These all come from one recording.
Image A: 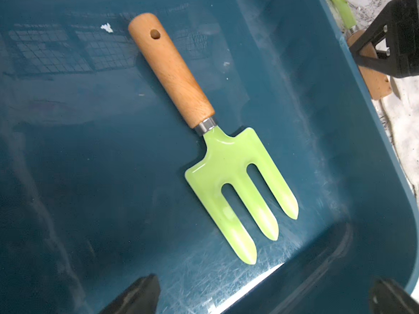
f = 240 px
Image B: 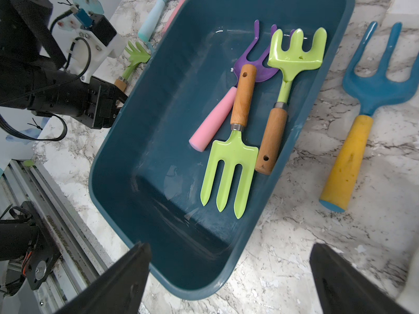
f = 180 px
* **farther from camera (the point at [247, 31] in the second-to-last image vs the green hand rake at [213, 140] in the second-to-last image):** point at [247, 31] in the second-to-last image
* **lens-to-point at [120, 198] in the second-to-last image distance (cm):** 18.7
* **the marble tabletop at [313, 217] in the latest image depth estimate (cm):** 18.8
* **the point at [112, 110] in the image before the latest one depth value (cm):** 19.7
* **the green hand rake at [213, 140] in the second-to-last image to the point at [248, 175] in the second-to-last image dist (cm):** 4.2
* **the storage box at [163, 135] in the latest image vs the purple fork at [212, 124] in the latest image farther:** storage box
